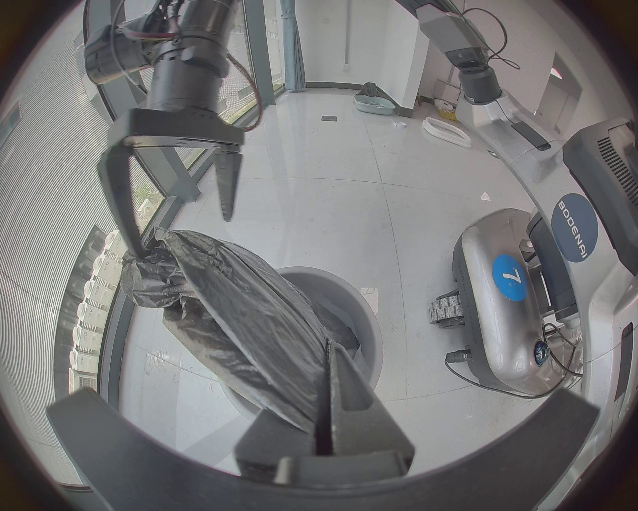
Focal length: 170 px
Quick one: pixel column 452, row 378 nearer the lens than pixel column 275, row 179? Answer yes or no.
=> Yes.
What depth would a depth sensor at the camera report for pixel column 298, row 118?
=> 1134 mm, roughly.
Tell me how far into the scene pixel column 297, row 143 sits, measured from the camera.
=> It's roughly 900 mm from the lens.
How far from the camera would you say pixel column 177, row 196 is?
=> I'd estimate 633 mm.
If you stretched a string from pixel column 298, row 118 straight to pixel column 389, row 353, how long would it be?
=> About 1560 mm, straight-line.
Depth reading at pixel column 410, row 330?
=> About 420 mm.
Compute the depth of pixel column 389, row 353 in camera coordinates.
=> Its depth is about 394 mm.
